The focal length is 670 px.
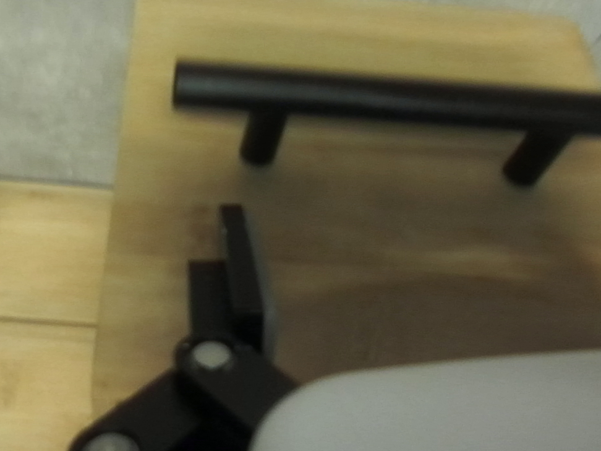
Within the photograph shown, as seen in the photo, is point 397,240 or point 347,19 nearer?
point 397,240

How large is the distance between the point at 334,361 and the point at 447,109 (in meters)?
0.070

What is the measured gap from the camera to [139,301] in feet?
0.529

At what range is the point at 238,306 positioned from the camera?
11.4cm

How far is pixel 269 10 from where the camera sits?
0.227 meters

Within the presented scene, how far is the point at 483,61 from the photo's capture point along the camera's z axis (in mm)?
233

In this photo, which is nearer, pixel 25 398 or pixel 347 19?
pixel 347 19

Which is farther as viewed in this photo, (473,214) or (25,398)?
(25,398)

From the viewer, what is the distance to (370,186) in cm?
19.3

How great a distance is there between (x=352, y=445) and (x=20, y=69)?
0.761ft

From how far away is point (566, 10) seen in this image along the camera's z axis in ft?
0.829

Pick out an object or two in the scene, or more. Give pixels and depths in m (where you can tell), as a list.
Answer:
- black bar handle (423, 102): 0.176 m
- open drawer (375, 37)

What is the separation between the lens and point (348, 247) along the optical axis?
180mm

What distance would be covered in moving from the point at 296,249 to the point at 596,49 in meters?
0.164

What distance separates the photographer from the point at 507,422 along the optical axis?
80mm

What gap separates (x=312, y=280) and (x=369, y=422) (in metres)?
0.094

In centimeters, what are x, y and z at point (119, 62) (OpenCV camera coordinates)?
(-7.2, -6.5, 25.7)

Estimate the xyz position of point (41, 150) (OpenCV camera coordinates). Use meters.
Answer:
(-0.123, -0.036, 0.304)
